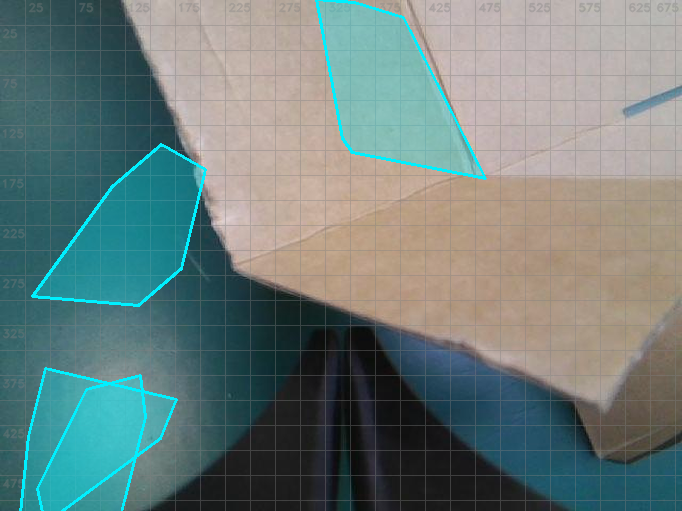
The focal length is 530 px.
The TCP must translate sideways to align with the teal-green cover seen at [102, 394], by 3.2 inches to the left.
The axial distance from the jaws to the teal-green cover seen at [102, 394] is 1.9 inches.
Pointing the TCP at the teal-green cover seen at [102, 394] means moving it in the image down.
